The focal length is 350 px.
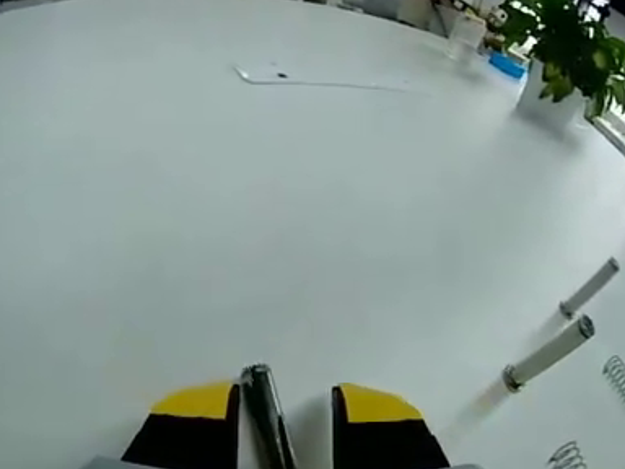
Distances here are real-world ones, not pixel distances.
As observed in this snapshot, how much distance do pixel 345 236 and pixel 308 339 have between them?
0.073 m

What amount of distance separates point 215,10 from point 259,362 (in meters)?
0.656

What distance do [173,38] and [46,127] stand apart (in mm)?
260

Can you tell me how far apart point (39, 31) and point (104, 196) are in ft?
1.521

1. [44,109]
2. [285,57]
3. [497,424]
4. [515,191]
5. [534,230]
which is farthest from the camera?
[285,57]

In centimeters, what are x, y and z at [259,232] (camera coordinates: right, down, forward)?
(-2.9, -0.1, 18.7)

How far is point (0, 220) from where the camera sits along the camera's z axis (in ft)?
0.446

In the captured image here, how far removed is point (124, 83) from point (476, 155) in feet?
1.236

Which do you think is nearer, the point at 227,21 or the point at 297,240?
the point at 297,240

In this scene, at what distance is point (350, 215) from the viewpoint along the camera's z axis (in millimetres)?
217

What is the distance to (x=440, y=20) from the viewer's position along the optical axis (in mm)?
1198

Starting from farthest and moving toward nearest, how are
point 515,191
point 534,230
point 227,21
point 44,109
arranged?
point 227,21, point 515,191, point 534,230, point 44,109

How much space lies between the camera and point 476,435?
133 mm

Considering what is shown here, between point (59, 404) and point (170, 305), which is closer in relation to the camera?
point (59, 404)

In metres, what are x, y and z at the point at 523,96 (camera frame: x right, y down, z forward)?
(0.507, -0.322, 0.662)

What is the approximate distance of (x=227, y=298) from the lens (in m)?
0.153

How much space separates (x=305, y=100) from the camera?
0.323 meters

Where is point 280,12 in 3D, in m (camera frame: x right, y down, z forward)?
(-0.064, -0.493, 0.648)

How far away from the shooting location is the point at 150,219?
0.172 meters

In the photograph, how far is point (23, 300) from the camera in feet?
0.379

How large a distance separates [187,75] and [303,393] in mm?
308

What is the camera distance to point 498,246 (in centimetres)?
24.4

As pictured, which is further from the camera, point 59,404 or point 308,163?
point 308,163
